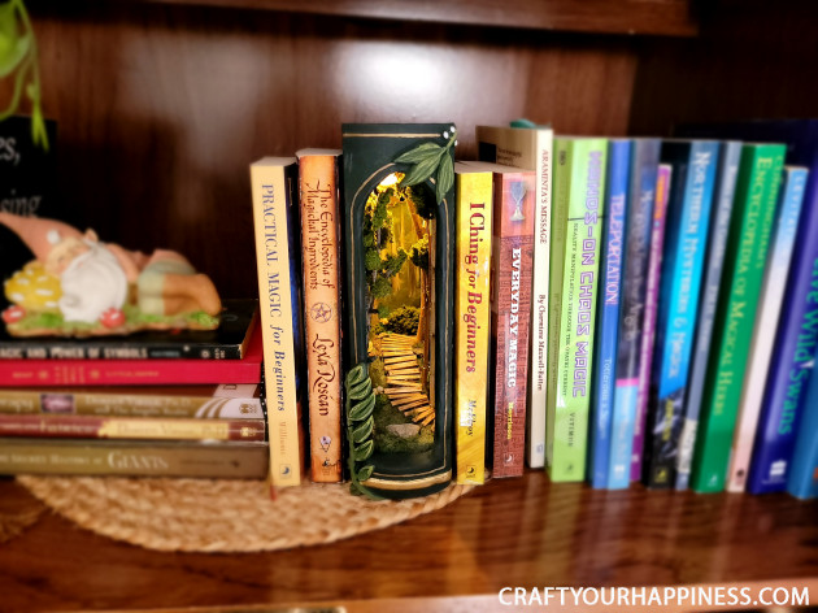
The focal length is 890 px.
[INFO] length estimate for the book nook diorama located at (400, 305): 9.5 inches
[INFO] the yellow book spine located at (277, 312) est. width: 0.8 inches
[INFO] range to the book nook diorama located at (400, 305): 24.0 inches
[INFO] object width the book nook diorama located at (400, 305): 2.7 inches
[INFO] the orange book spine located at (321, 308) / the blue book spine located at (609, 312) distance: 7.3 inches
